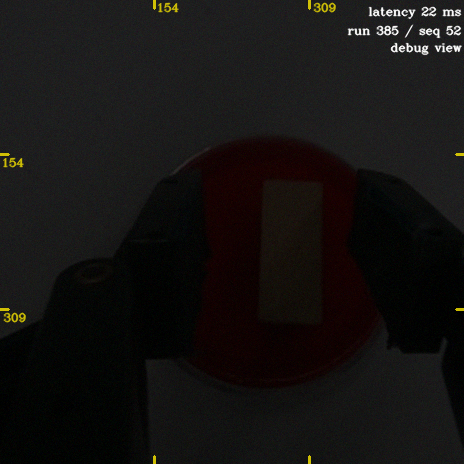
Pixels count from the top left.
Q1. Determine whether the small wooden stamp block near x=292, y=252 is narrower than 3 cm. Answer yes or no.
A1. Yes.

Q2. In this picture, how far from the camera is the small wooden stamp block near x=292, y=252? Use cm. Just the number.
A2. 10.3

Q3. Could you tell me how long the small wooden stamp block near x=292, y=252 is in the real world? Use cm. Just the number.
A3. 3.6

